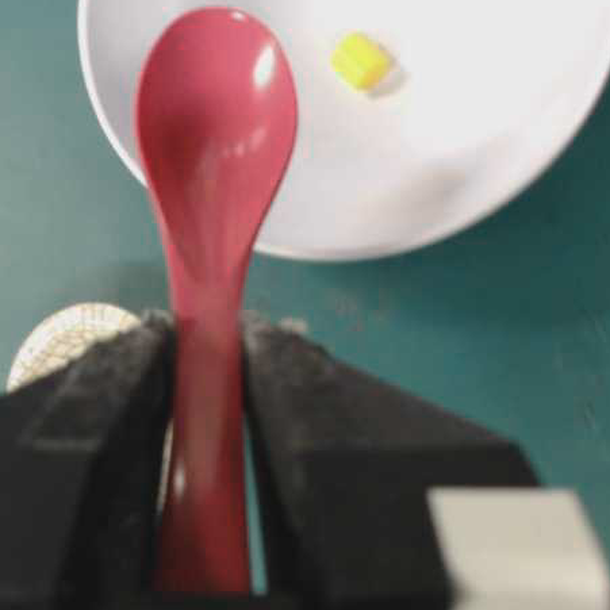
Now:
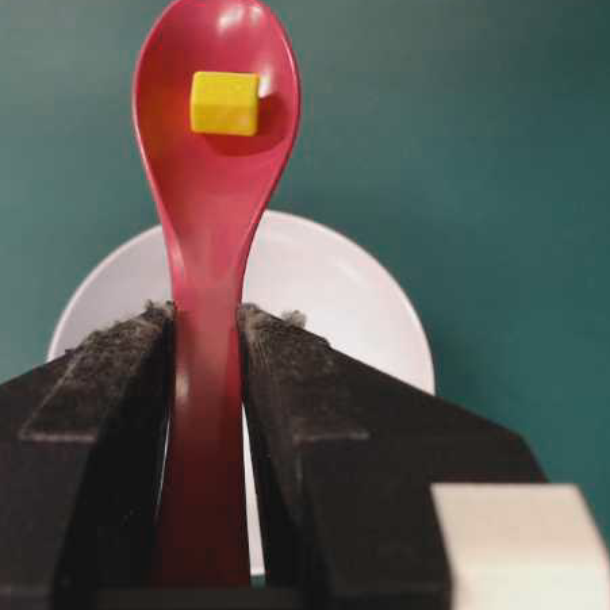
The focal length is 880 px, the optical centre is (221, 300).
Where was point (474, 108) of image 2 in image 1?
out of view
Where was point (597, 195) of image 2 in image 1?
out of view
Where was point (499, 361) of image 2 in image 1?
out of view
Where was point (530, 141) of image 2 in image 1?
out of view
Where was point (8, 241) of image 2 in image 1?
out of view
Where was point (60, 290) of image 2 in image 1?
out of view
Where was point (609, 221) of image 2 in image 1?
out of view
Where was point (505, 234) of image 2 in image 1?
out of view
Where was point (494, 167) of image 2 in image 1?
out of view
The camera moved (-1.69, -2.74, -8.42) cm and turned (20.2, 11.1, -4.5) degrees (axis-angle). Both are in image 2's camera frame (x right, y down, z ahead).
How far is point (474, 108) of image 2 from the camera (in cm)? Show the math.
Same point in image 1: out of view, so can't triangulate
Estimated depth ≈ 48.3 cm
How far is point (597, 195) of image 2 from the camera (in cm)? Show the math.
Same point in image 1: out of view, so can't triangulate
Estimated depth ≈ 45.6 cm
